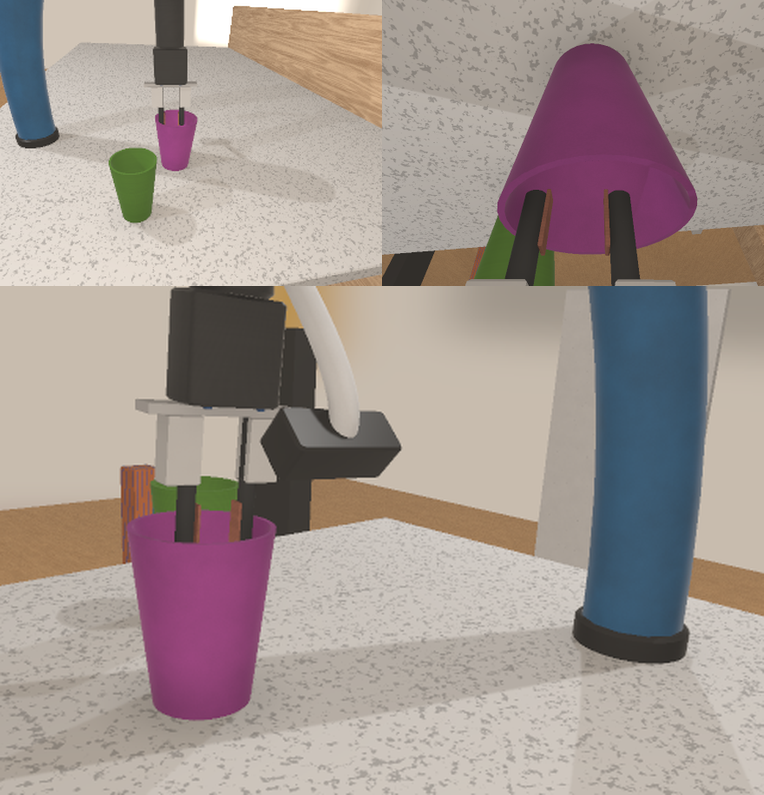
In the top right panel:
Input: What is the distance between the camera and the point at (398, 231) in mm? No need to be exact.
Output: 384 millimetres
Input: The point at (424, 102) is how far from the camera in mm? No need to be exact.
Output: 209 millimetres
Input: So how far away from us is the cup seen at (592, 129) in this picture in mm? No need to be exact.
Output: 92 millimetres
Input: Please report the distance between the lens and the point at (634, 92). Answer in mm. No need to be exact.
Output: 124 millimetres
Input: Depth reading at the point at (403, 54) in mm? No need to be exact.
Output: 179 millimetres
